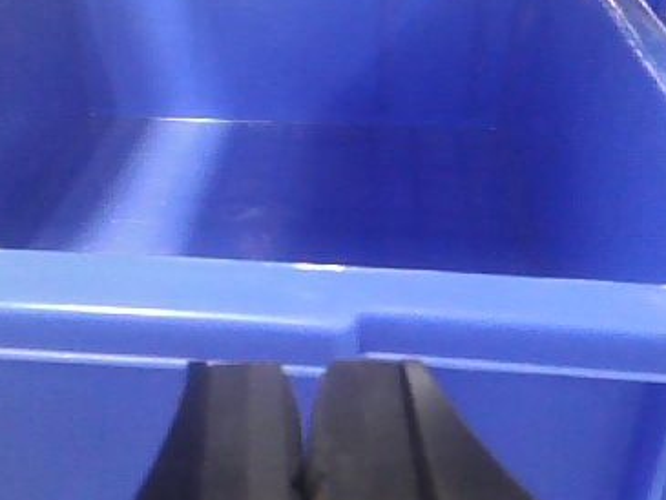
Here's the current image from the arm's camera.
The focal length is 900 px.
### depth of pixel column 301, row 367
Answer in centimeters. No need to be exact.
21 cm

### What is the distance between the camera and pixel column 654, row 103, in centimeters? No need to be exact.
33 cm

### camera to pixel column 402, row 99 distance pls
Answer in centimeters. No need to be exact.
65 cm

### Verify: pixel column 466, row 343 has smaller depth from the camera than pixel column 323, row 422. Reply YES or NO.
NO

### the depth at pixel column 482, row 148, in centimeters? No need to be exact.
63 cm

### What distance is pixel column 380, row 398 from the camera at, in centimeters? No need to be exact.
10 cm

